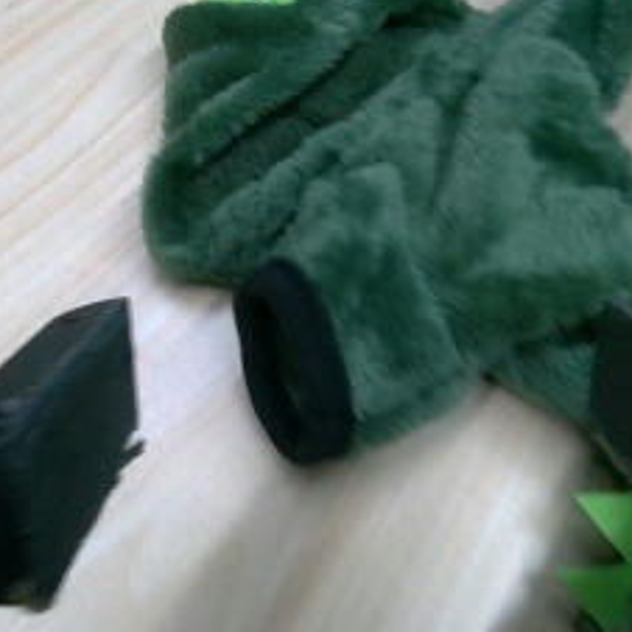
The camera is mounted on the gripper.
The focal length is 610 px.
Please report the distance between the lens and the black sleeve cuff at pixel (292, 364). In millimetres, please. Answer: 149 mm
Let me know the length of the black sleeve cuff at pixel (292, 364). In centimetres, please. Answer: 4.7 cm
